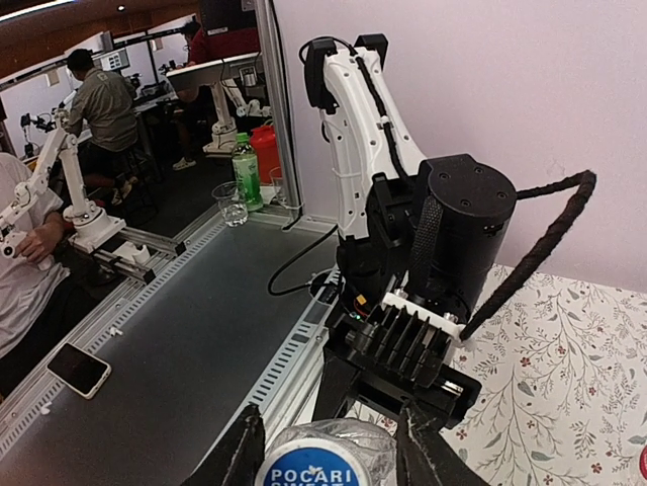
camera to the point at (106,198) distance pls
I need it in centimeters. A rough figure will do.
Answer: approximately 244 centimeters
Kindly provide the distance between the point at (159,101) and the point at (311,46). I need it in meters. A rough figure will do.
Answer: approximately 3.44 meters
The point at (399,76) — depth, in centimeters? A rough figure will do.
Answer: approximately 58 centimeters
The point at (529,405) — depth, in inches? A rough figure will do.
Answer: approximately 16 inches
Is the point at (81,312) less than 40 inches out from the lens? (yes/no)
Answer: yes
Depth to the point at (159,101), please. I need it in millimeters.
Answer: approximately 3087 millimeters
